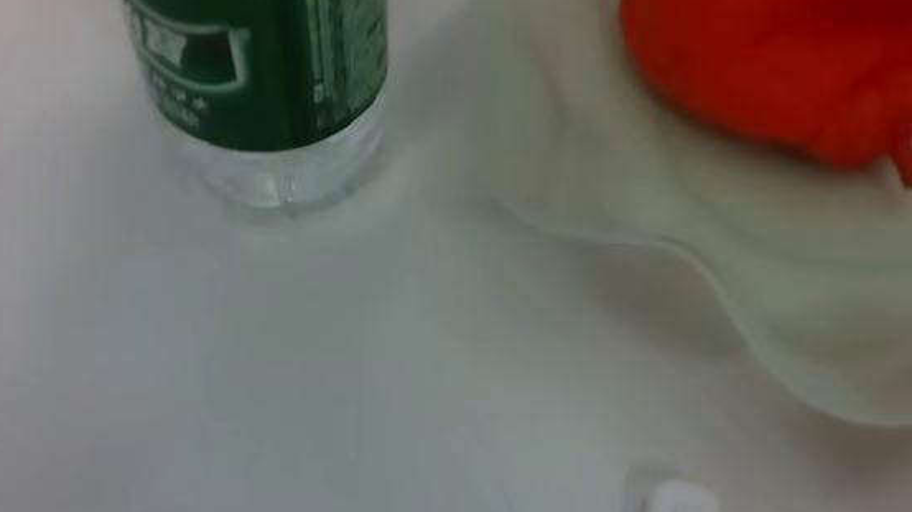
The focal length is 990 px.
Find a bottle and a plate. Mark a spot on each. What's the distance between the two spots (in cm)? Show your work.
Bottle: pixel (260, 56), depth ≈ 20.4 cm
Plate: pixel (649, 188), depth ≈ 25.8 cm
Difference in the image plane ≈ 9.5 cm
Depth difference = 25.8 − 20.4 = 5.4 cm
Total distance = √(difference in the image plane² + depth difference²) = √(9.5² + 5.4²) = 10.9 cm
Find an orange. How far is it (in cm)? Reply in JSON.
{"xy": [781, 37], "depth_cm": 23.3}
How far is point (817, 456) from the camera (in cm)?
22.6
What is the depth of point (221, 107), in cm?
21.7
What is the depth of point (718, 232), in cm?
25.3
